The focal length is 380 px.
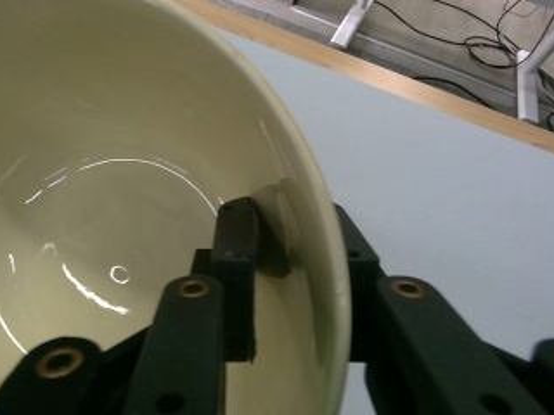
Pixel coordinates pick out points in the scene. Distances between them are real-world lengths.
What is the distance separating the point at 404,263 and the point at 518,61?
1913 millimetres

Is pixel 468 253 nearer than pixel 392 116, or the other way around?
pixel 468 253

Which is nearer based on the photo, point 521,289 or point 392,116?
point 521,289

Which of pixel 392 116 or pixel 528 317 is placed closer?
pixel 528 317

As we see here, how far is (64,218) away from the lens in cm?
15.5

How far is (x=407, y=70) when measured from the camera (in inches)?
61.08

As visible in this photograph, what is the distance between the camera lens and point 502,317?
0.762 feet

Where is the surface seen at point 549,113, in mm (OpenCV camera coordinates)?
(1071, -374, 1574)

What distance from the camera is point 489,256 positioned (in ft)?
0.83

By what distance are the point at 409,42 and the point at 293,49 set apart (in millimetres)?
1523

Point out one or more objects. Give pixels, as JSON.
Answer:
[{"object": "cream bowl", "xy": [52, 156]}]

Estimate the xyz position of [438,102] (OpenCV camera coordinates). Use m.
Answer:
(0.152, -0.099, 0.368)

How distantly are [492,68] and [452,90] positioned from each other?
0.31 m

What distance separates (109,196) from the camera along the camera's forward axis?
15.8 cm

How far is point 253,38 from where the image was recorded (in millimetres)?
359

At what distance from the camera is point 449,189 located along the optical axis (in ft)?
0.92

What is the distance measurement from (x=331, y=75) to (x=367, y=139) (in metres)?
0.07

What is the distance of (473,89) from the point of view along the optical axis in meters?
1.57
